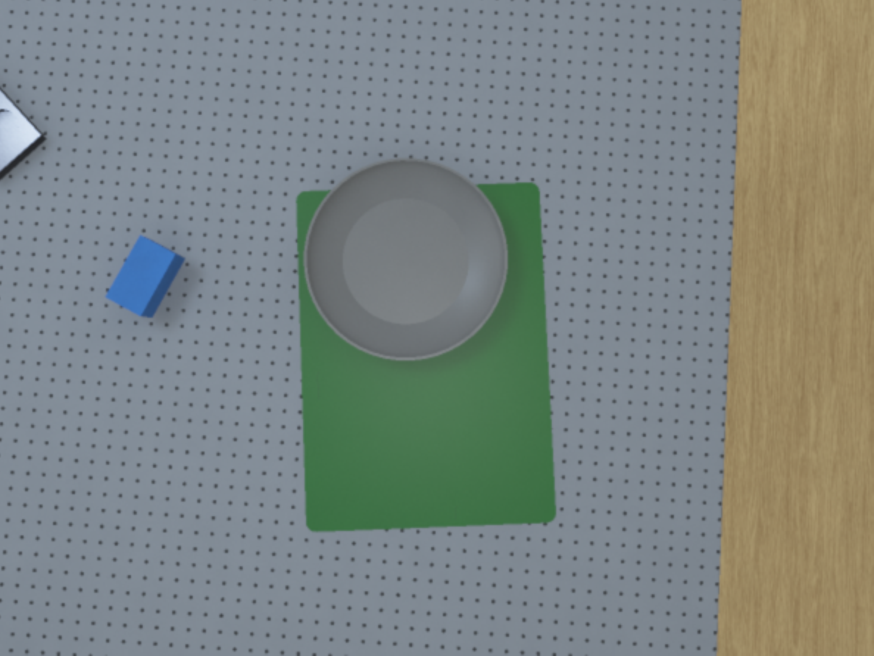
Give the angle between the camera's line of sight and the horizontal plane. roughly 87°
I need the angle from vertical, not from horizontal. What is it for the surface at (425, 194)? roughly 67°
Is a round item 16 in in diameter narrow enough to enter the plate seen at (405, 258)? no
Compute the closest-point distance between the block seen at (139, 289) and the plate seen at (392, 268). roughly 5 in
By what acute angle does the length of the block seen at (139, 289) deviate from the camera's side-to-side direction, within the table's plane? roughly 62°
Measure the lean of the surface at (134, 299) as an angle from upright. roughly 90°
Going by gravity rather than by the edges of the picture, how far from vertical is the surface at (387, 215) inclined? roughly 90°
